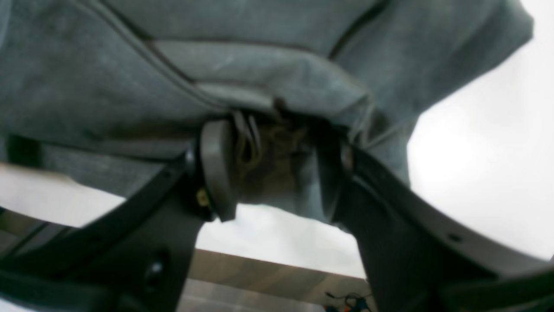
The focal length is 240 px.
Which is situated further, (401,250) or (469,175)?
(469,175)

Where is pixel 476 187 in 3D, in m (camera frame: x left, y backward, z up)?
(-0.103, -0.122, -0.016)

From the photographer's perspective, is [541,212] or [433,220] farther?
[541,212]

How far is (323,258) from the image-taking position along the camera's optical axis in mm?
155

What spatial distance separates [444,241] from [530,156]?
0.345ft

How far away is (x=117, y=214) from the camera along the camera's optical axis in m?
0.064

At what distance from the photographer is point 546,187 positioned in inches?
4.68

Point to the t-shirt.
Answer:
(259, 65)

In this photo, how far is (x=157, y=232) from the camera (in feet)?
0.224

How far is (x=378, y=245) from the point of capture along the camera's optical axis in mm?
74

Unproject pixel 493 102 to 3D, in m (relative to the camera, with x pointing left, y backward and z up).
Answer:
(-0.094, -0.102, 0.024)

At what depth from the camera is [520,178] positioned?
11.8cm

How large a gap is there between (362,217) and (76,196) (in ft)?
0.564

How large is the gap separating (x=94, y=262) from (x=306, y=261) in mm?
131

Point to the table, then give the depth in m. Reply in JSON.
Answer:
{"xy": [476, 130], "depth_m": 0.109}

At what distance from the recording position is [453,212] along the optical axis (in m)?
0.130

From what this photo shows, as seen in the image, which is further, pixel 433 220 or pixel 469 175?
pixel 469 175

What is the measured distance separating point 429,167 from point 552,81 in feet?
0.190

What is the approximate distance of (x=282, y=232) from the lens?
14.7cm
